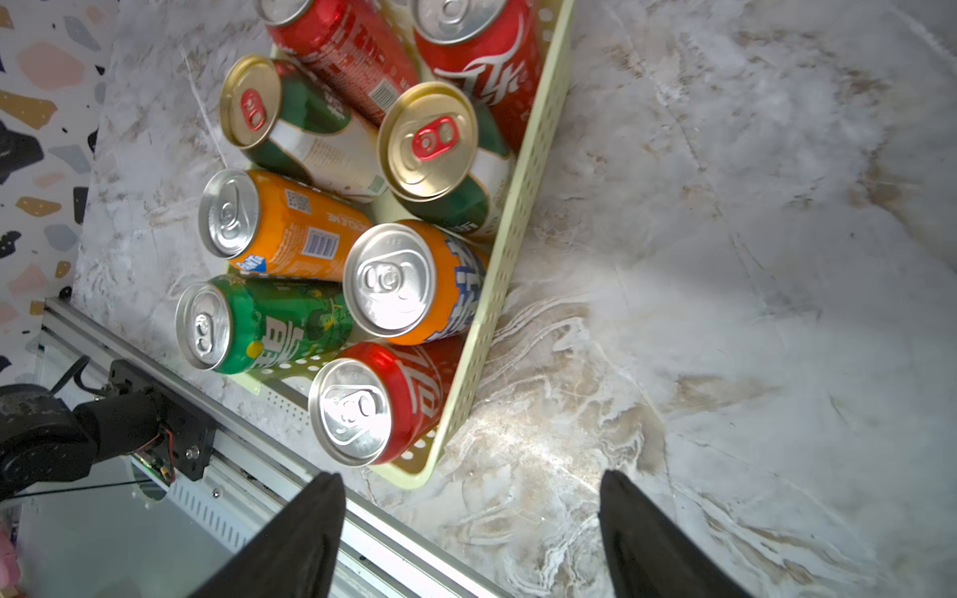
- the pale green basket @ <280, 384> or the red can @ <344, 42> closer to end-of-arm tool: the pale green basket
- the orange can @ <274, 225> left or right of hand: left
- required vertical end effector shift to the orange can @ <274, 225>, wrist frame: 32 millimeters up
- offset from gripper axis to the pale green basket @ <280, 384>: 145 millimeters to the left, 80 millimeters down
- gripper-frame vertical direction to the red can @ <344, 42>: up
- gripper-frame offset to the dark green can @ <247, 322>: 147 millimeters to the left, 23 millimeters down, 124 millimeters forward
